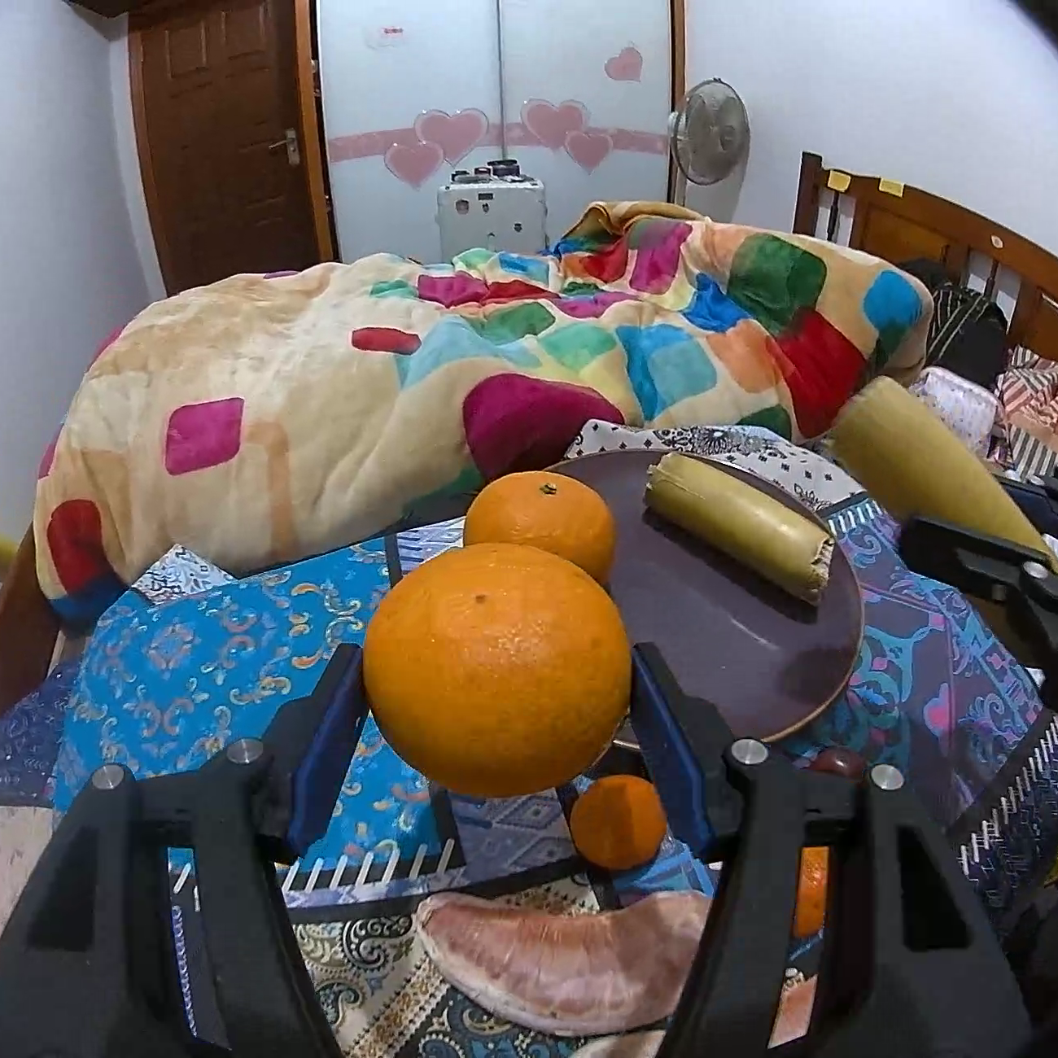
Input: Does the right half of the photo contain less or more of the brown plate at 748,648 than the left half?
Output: more
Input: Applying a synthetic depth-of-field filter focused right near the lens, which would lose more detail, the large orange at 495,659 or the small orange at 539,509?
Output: the small orange
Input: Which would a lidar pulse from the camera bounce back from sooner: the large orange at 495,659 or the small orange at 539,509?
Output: the large orange
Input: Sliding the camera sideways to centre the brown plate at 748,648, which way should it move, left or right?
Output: right
